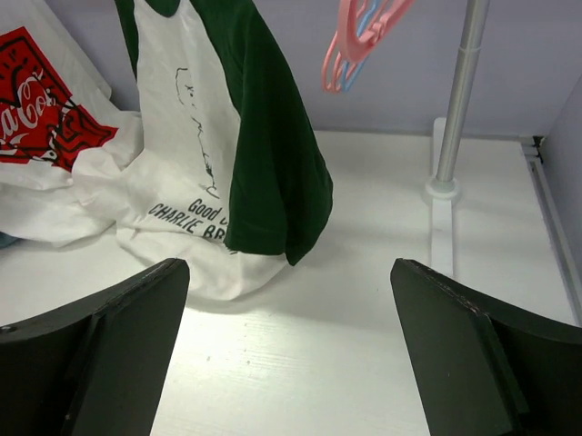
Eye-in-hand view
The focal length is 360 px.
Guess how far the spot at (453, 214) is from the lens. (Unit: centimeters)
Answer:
56.9
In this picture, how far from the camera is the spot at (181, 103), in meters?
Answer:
0.547
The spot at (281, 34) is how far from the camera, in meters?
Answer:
0.631
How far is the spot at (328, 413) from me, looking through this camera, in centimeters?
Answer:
41.0
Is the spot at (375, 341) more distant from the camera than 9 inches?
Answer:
Yes.
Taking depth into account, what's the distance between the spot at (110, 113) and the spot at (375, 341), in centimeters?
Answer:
69.8
